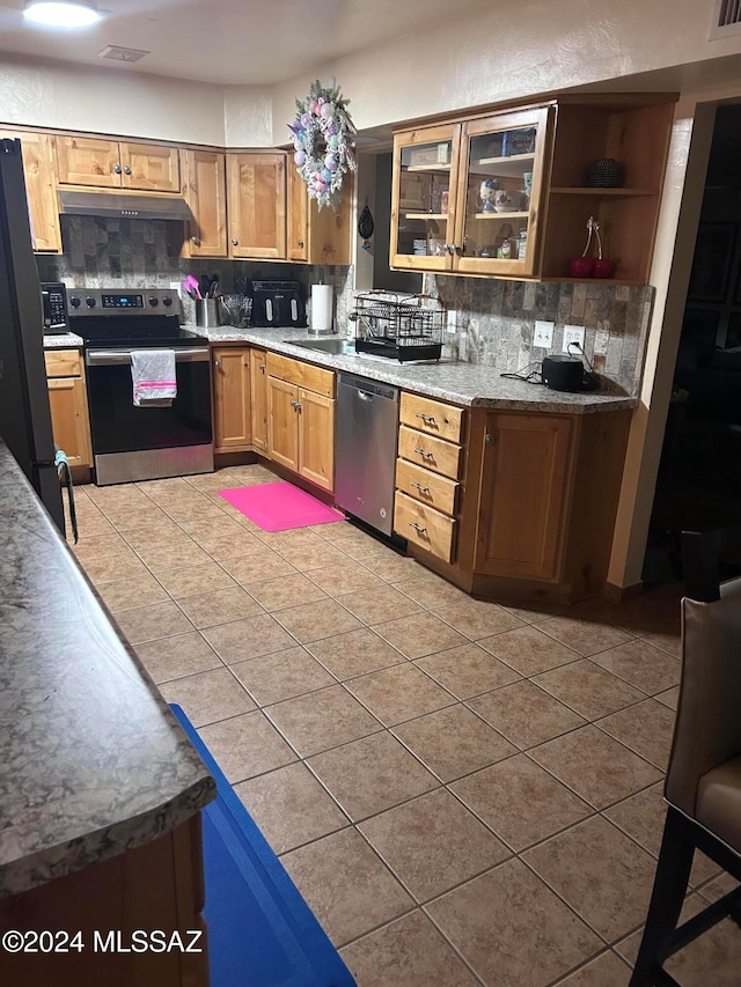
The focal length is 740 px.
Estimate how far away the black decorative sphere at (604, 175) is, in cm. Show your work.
Edges: (587, 174), (626, 174)
True size ≈ 16.1 cm
Apparent size = 626 − 587 = 39 px
Distance = focal length × true size / apparent size = 740 × 16.1 / 39 = 305.5 cm
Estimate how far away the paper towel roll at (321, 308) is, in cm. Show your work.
Edges: (322, 283), (321, 333)
True size ≈ 33.7 cm
Apparent size = √((322 − 321)² + (333 − 283)²) = 50 px
Distance = focal length × true size / apparent size = 740 × 33.7 / 50 = 498.8 cm
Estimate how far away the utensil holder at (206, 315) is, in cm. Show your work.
Edges: (208, 297), (208, 328)
True size ≈ 21.7 cm
Apparent size = 328 − 297 = 31 px
Distance = focal length × true size / apparent size = 740 × 21.7 / 31 = 518.0 cm
